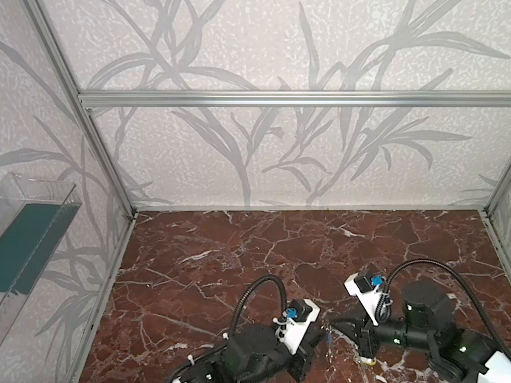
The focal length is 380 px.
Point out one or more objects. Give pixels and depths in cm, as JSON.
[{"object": "green felt pad", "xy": [26, 247], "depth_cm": 65.4}]
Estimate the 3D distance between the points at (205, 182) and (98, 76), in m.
0.402
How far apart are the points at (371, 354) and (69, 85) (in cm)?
91.5
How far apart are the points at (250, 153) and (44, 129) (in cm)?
50.8
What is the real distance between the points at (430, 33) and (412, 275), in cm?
60.9
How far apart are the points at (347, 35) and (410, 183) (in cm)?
51.9
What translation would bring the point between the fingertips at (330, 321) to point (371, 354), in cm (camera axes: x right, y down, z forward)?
6.3, 4.0, -8.3
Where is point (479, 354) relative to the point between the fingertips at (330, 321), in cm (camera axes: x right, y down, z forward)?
20.2, 1.0, -18.2
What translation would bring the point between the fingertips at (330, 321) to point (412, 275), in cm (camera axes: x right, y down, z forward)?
26.4, -6.2, 33.6
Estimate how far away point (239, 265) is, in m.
1.096
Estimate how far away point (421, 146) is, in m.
1.114
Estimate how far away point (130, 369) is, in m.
0.897
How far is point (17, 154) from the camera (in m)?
0.786
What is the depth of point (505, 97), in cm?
96.6
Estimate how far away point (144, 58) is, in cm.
90.1
